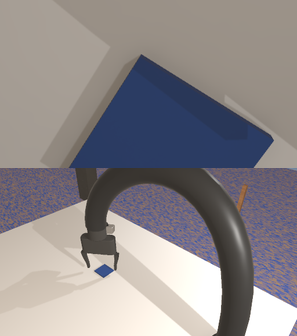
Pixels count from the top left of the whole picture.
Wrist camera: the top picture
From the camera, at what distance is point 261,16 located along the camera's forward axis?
0.407 feet

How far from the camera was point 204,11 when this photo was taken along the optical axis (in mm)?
125

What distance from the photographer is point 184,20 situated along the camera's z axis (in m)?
0.126

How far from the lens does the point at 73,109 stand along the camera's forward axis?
136 millimetres

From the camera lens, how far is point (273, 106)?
13.1 centimetres

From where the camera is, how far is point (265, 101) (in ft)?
0.430

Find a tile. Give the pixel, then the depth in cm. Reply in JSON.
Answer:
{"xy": [166, 156], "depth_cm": 13.3}
